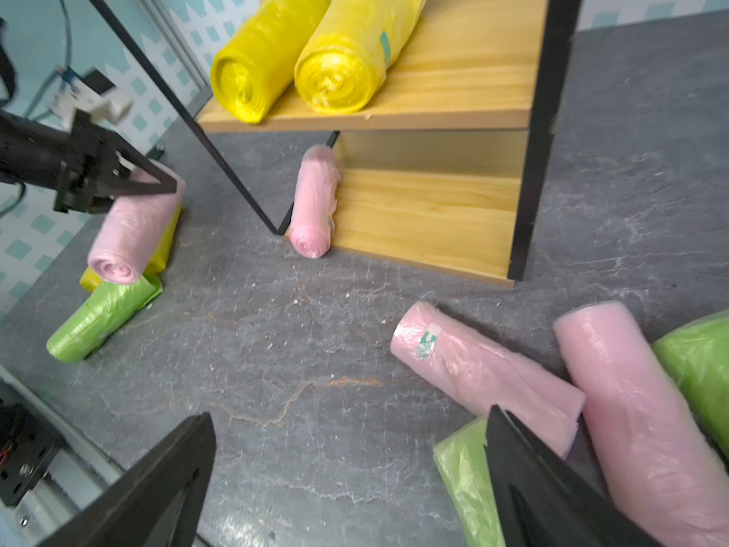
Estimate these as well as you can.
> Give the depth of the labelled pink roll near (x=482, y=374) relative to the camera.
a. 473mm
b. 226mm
b. 226mm
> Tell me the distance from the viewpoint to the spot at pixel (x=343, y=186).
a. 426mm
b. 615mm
a. 426mm
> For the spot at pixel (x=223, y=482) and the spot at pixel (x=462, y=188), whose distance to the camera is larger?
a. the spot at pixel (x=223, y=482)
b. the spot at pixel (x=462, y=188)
b. the spot at pixel (x=462, y=188)
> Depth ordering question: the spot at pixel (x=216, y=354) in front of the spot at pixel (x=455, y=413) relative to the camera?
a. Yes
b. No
b. No
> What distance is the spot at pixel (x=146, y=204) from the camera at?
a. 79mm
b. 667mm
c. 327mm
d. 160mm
c. 327mm
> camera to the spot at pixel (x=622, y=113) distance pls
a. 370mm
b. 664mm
a. 370mm
